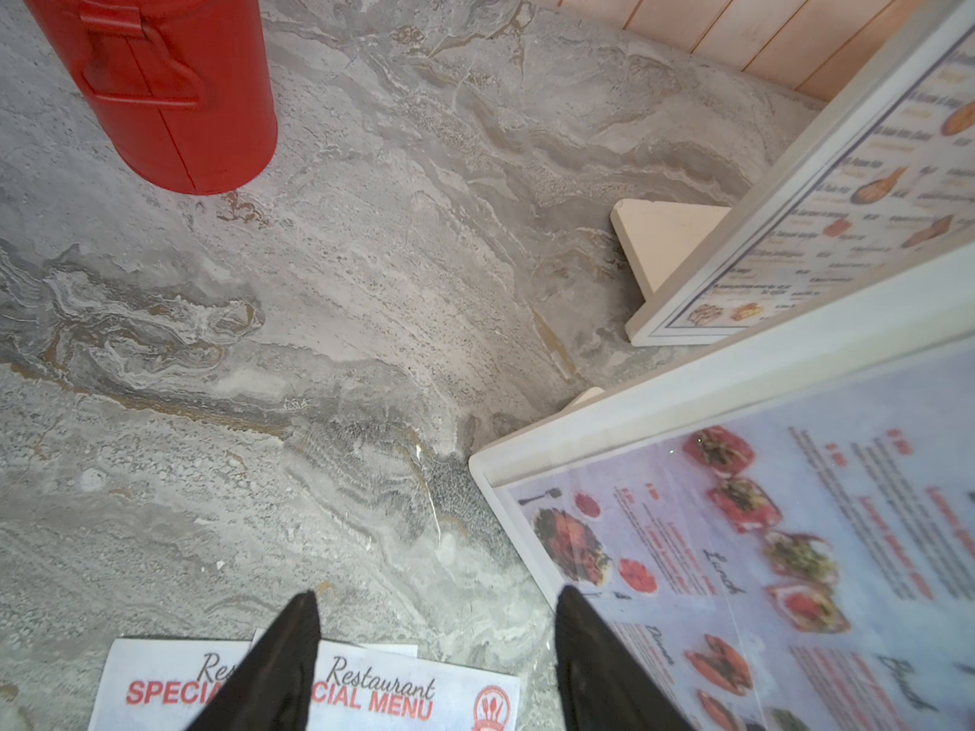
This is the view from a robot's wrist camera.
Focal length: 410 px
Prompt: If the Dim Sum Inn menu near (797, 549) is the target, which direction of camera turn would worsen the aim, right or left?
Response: Left

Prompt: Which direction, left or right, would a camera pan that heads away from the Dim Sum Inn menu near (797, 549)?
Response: Left

